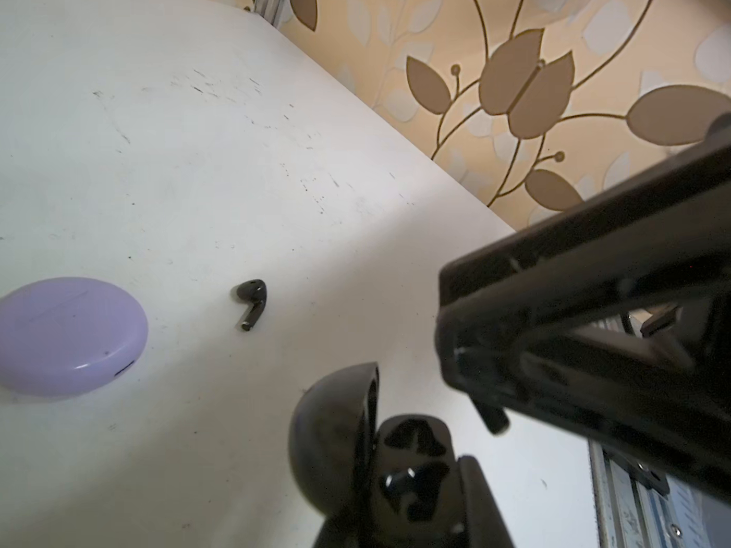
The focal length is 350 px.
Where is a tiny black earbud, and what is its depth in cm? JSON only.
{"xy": [250, 292], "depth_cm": 21.1}
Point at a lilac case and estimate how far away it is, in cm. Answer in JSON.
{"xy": [62, 335], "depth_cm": 13.5}
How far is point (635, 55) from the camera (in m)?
0.527
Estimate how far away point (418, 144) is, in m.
0.686
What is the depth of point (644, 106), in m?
0.547
